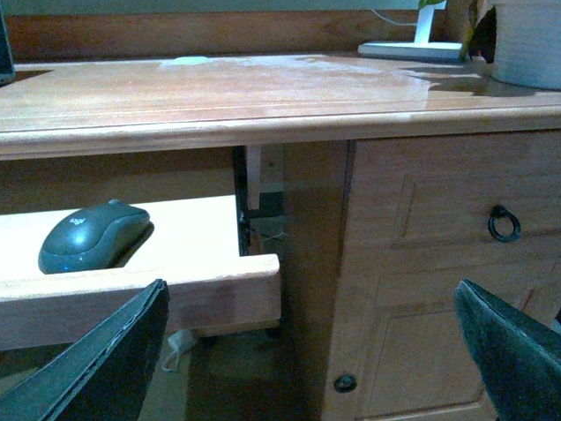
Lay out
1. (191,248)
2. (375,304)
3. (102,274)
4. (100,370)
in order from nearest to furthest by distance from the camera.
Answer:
(100,370) → (102,274) → (191,248) → (375,304)

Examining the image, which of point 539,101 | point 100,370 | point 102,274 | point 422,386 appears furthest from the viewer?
point 422,386

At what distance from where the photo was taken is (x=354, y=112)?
366mm

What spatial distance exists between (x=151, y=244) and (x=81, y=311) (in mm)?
73

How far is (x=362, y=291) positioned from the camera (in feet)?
1.63

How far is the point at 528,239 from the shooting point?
48.3 centimetres

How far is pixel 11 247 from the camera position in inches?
10.96

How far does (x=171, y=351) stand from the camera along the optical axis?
106.1cm

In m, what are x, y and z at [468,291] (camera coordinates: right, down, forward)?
(0.052, 0.022, 0.096)

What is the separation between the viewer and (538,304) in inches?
22.38

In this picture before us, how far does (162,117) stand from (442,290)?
0.45m

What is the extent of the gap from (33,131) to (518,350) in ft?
1.23

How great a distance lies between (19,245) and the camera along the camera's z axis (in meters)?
0.28

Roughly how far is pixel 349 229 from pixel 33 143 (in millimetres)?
339

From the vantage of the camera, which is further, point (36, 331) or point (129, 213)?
point (129, 213)

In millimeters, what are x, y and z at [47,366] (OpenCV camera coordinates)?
(-46, 31, 68)

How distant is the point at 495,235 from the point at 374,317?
8.09 inches

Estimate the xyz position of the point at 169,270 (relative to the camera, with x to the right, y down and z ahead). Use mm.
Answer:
(-71, 39, 225)

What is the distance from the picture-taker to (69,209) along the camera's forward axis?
32.4cm

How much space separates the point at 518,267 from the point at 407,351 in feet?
0.72

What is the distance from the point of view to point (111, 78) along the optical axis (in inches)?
21.73

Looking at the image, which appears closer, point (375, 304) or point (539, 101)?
point (539, 101)

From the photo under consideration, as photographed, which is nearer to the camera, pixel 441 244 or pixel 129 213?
pixel 129 213
